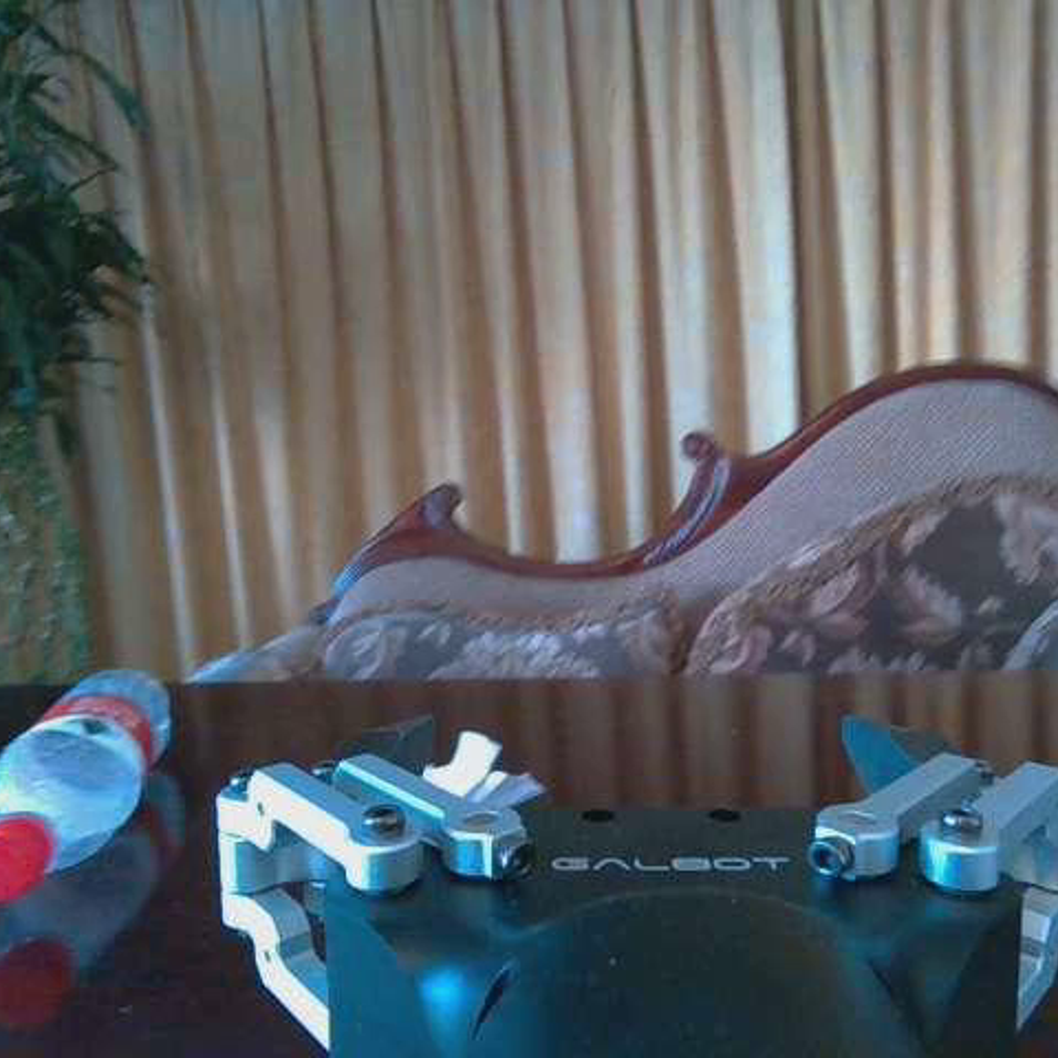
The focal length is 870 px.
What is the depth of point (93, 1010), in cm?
31.3
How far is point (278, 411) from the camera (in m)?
2.51
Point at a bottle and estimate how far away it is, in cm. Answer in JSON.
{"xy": [62, 787], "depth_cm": 40.4}
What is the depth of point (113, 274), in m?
2.18
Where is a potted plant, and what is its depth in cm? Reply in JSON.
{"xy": [14, 265], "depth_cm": 180.1}
